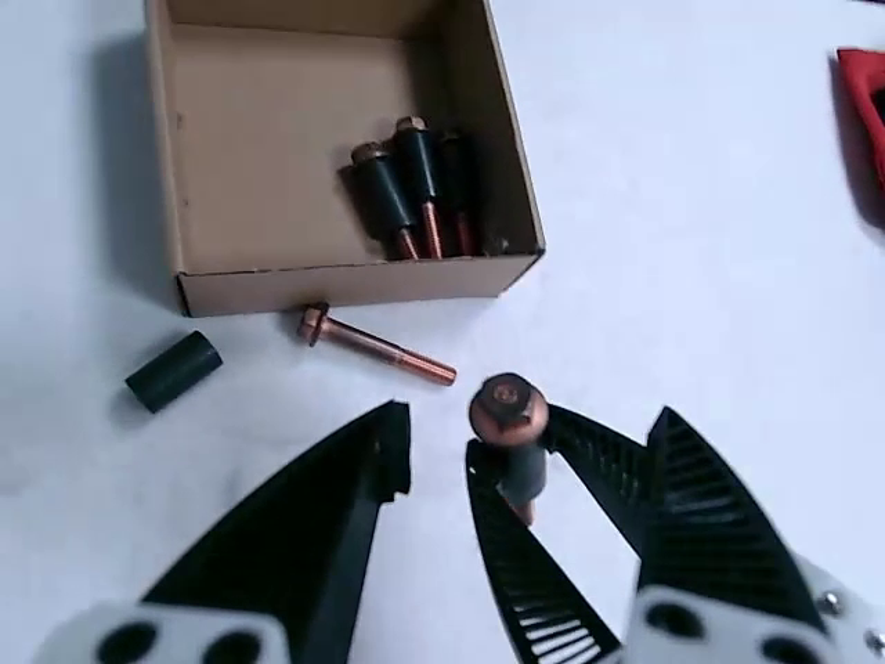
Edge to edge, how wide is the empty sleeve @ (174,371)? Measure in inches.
0.7 inches
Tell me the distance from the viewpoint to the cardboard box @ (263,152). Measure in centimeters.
31.4 centimeters
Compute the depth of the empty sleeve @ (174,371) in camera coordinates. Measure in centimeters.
25.6 centimeters
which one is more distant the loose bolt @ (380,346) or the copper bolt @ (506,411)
the loose bolt
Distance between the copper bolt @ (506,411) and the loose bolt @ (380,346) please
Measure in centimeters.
13.5 centimeters
